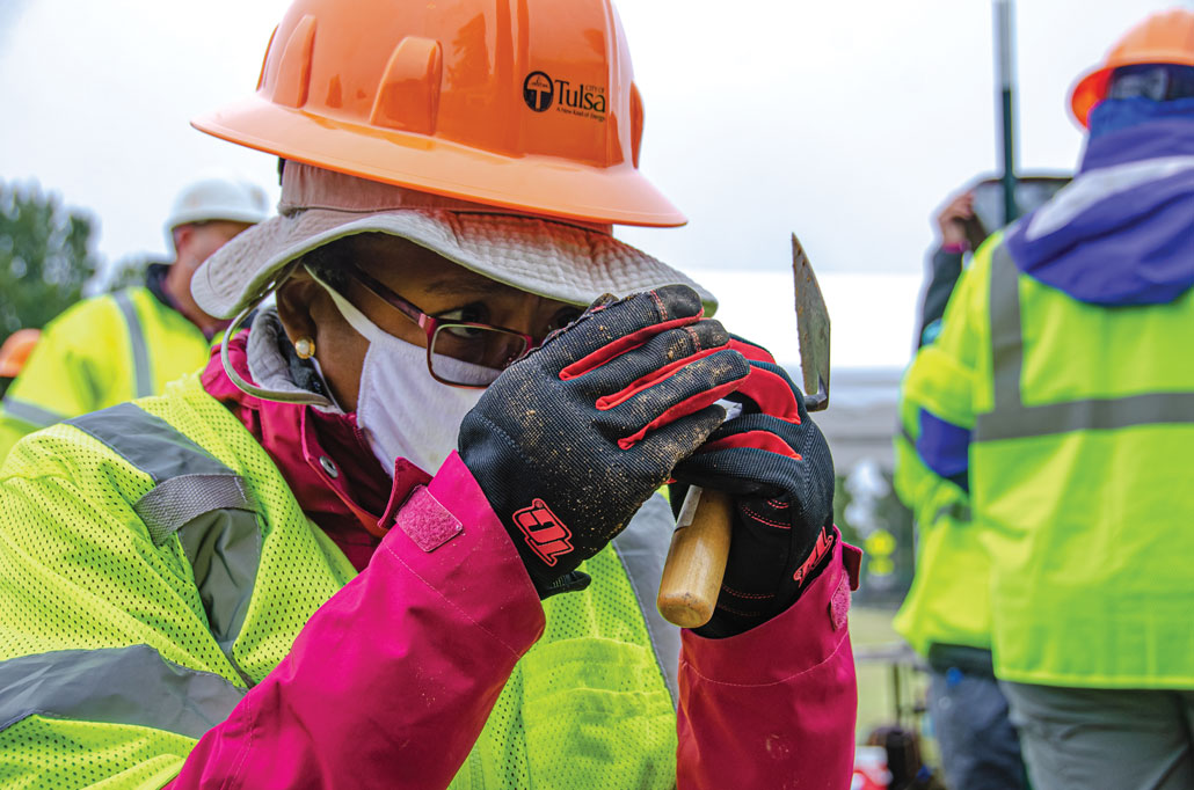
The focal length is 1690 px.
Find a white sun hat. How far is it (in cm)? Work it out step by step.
Position in the image: (435, 229)
Edges: (209, 258), (711, 293)
Apparent size = √((711 − 209)² + (293 − 258)²) = 503 px
Real size ≈ 32.6 cm
Depth = focal length × real size ÷ apparent size = 1690 × 32.6 ÷ 503 = 109.5 cm
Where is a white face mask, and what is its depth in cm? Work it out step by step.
Position in the image: (408, 396)
Edges: (308, 270), (446, 456)
Apparent size = √((446 − 308)² + (456 − 270)²) = 232 px
Real size ≈ 15.0 cm
Depth = focal length × real size ÷ apparent size = 1690 × 15.0 ÷ 232 = 109.3 cm
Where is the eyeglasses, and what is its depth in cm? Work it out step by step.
Position in the image: (454, 341)
Edges: (346, 267), (508, 366)
Apparent size = √((508 − 346)² + (366 − 267)²) = 190 px
Real size ≈ 12.4 cm
Depth = focal length × real size ÷ apparent size = 1690 × 12.4 ÷ 190 = 110.3 cm
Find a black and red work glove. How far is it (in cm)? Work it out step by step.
Position in the image: (597, 424)
Edges: (507, 528), (700, 300)
Apparent size = √((700 − 507)² + (528 − 300)²) = 299 px
Real size ≈ 16.0 cm
Depth = focal length × real size ÷ apparent size = 1690 × 16.0 ÷ 299 = 90.4 cm
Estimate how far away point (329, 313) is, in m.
1.137
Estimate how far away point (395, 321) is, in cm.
110.2
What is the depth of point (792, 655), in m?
0.988
